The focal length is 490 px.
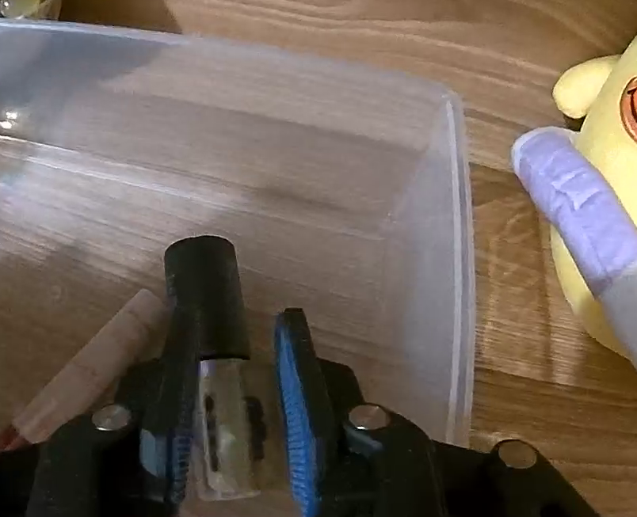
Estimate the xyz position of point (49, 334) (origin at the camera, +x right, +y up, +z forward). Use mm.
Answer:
(-101, -32, 166)

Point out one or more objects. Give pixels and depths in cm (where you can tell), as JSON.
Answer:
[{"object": "black cap", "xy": [208, 304]}, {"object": "clear plastic bin", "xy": [459, 233]}, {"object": "pale stick", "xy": [105, 353], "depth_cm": 15.3}]

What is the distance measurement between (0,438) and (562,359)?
22.8cm

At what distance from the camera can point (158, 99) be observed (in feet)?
0.59

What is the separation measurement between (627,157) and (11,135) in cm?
27.7

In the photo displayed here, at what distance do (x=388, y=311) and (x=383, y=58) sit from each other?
0.15 metres

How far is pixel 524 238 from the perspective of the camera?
9.12 inches

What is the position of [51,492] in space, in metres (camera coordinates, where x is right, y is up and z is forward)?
(-0.037, -0.035, 0.058)

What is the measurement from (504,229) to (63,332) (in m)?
0.20

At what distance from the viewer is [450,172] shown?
0.14 m

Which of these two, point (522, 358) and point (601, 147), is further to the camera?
point (522, 358)

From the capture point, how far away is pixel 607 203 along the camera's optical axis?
0.467 feet

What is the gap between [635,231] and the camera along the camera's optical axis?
0.14 metres

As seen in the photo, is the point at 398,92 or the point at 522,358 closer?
the point at 398,92

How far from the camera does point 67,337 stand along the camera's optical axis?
0.17 m

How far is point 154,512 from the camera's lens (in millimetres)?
67

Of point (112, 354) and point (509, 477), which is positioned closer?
point (509, 477)

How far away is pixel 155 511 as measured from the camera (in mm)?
67
